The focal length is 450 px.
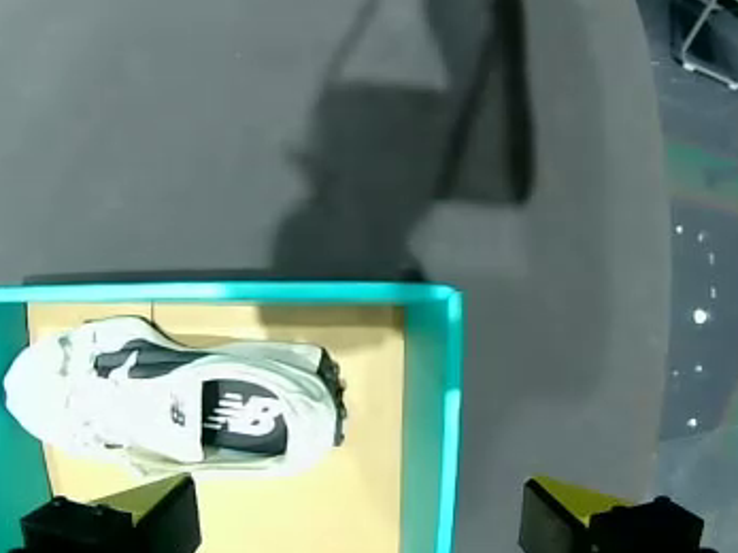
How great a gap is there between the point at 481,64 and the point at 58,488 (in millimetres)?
584

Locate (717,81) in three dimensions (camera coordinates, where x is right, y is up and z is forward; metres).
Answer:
(1.330, 0.803, 1.236)

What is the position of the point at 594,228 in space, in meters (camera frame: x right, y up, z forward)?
(0.213, 0.049, 0.389)

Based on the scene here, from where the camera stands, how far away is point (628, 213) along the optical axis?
0.393 metres

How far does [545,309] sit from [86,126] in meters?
0.463

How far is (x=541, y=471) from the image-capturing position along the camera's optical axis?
15.06 inches

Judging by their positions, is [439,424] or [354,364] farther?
[354,364]

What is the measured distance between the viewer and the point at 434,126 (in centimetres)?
37.7

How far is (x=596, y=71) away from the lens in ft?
1.287

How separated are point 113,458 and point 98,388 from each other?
0.167ft

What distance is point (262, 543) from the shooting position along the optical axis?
354 millimetres

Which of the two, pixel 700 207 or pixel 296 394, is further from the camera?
pixel 700 207

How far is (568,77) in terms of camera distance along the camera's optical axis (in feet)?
1.277

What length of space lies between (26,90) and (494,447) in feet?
1.967

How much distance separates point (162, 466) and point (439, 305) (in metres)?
0.213

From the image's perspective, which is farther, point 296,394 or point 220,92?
point 220,92

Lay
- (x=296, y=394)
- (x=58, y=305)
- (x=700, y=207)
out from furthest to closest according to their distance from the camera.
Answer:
(x=700, y=207)
(x=58, y=305)
(x=296, y=394)

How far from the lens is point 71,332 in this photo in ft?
0.972

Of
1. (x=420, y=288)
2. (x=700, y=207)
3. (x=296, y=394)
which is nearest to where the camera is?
(x=420, y=288)

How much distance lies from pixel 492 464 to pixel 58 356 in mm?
382

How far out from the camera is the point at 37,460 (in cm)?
32.3

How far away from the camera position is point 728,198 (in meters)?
1.222

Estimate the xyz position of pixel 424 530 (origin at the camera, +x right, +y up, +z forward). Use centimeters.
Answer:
(3.7, -17.2, 27.1)
